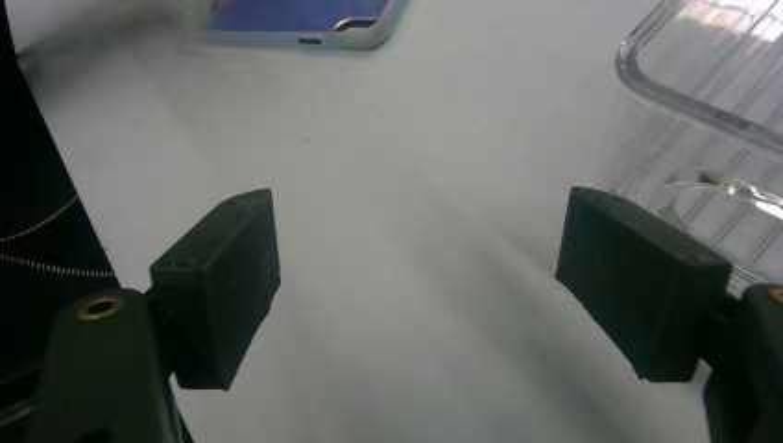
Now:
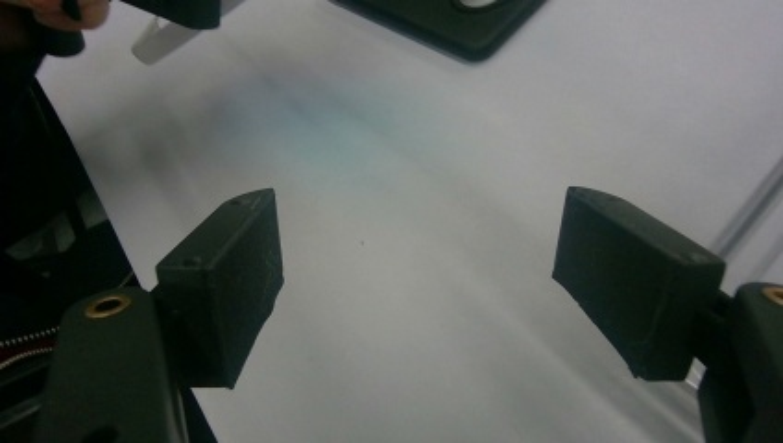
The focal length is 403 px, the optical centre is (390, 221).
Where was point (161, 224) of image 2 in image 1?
[105, 137]
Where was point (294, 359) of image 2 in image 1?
hidden
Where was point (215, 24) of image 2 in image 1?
moved
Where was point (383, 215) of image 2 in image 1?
[329, 111]
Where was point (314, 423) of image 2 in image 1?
hidden
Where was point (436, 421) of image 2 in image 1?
[370, 303]
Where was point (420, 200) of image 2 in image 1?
[368, 94]
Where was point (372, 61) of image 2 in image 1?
out of view
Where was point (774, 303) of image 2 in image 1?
on the gripper
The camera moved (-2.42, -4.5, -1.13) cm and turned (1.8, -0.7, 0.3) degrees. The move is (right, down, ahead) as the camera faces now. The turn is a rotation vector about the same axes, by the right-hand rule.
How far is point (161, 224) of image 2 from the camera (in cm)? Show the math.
In image 1: (105, 137)
Lens distortion: small
With the camera's turn undone = (105, 137) rotated by (-1.8, 0.7, -0.3) degrees = (114, 152)
Disparity in y = 152 - 224 = -72 px
Pixels from centre = 152 - 221 = -69 px
Depth = (focal length × move down - pixels from centre × move ahead) / disparity = (403 × (-4.5) - (-69) × (-1.13)) / (-72) = (-1813.5 - 77.97) / (-72) = -1891.47 / (-72) = 26.3 cm
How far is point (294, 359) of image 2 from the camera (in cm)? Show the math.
In image 1: hidden, so can't triangulate
Estimated depth ≈ 19.1 cm
